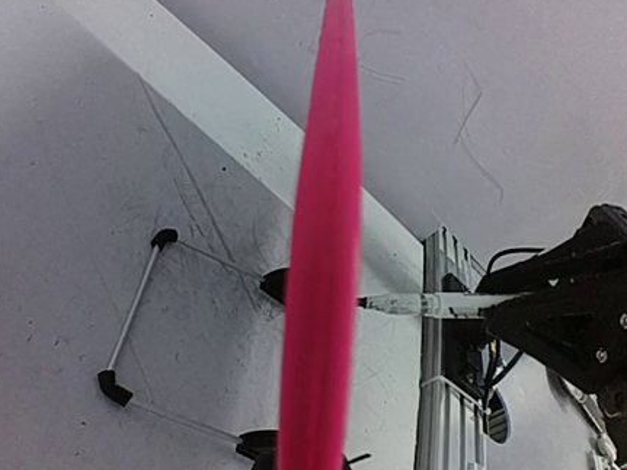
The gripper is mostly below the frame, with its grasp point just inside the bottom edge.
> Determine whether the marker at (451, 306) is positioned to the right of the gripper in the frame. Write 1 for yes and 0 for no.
1
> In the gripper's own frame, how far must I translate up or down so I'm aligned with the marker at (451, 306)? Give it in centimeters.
Down by 2.5 cm.
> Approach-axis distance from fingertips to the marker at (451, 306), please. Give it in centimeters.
9.1 cm.
